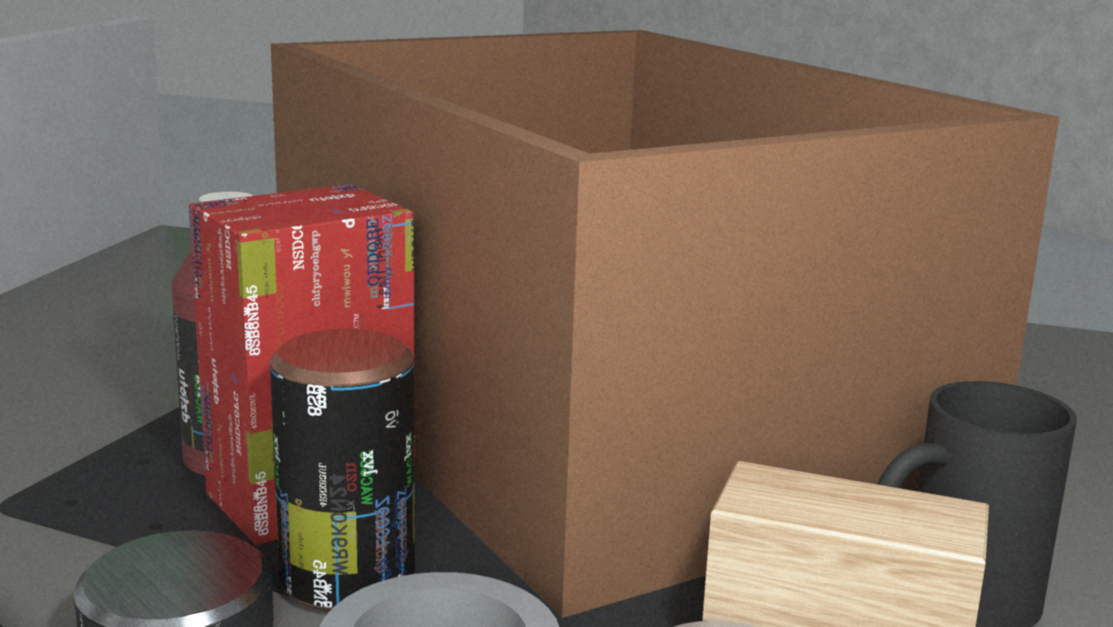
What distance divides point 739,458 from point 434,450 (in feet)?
0.581

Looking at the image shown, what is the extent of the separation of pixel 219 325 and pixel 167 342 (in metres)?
0.312

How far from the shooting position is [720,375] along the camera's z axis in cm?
61.6

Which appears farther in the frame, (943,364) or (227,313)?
(943,364)

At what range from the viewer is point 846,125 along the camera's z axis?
807 mm

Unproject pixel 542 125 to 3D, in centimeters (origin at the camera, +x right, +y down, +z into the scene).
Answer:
(-1.1, -14.3, 97.4)

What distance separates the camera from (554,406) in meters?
0.588

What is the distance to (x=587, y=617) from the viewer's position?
611 millimetres

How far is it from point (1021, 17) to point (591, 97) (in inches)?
133.70

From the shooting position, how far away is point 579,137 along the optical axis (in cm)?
99.4

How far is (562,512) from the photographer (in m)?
0.595

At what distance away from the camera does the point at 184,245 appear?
118.5cm

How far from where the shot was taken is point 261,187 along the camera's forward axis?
419.6cm

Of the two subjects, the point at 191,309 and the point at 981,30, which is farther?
the point at 981,30

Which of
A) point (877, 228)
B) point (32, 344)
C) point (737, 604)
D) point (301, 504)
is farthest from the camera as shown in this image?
point (32, 344)

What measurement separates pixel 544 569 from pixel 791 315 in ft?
0.565

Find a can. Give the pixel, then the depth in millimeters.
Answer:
[343, 462], 580 millimeters

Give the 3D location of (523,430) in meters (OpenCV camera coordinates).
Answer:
(-0.016, 0.056, 0.618)
